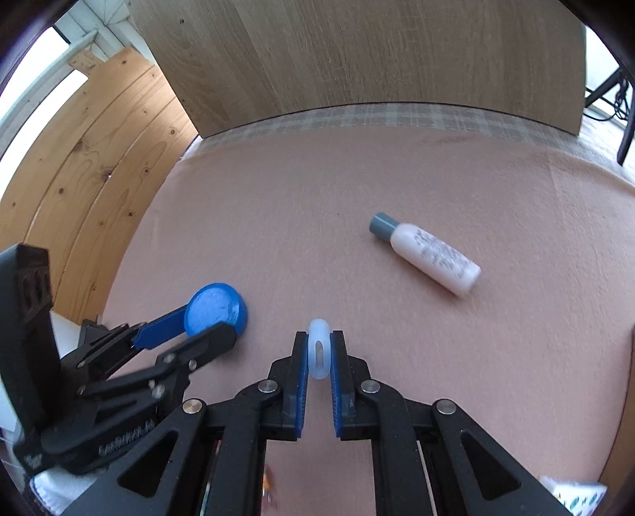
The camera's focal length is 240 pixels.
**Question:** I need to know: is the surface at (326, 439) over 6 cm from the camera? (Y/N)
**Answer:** Y

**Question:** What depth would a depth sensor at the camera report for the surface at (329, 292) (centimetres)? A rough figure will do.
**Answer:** I'd estimate 16 cm.

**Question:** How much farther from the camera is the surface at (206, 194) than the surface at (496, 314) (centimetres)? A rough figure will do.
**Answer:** 14 cm farther.

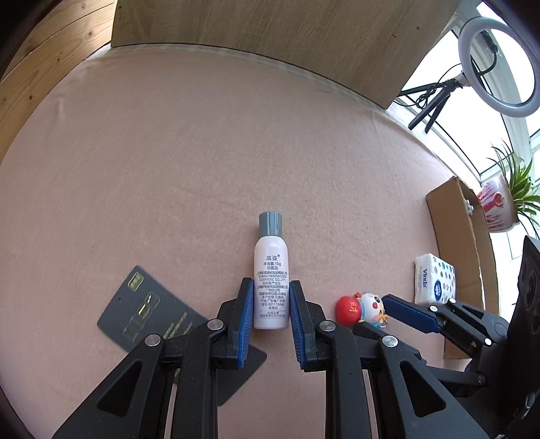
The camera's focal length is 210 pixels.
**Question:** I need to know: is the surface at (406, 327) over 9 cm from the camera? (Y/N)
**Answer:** Y

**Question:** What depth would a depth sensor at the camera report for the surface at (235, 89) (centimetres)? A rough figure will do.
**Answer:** I'd estimate 19 cm.

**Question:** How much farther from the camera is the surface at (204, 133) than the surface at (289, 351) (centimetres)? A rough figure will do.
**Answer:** 3 cm farther.

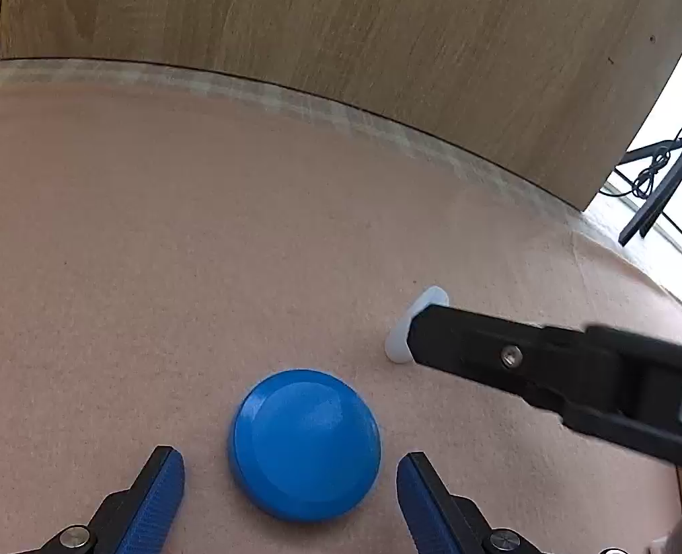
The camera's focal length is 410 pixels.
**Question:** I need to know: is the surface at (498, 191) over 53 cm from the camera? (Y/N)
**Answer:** N

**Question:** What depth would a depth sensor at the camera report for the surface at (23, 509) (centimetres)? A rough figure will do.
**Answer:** I'd estimate 8 cm.

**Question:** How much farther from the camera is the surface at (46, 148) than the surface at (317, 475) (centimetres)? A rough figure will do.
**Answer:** 5 cm farther.

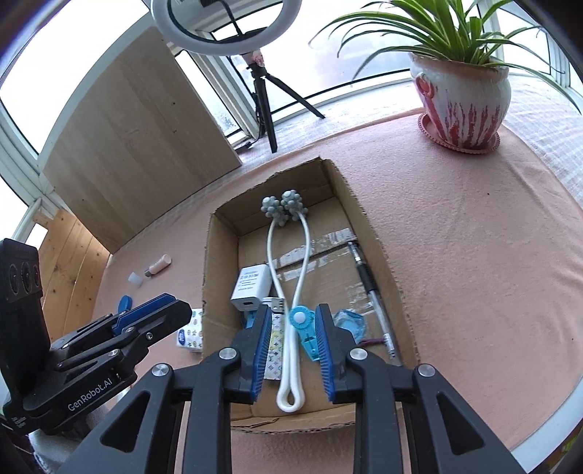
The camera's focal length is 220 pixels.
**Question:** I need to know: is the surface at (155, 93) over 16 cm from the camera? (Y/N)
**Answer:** Y

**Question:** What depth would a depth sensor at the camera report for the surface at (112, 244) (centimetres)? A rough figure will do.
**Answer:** I'd estimate 56 cm.

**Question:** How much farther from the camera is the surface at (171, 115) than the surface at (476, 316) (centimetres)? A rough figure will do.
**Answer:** 20 cm farther.

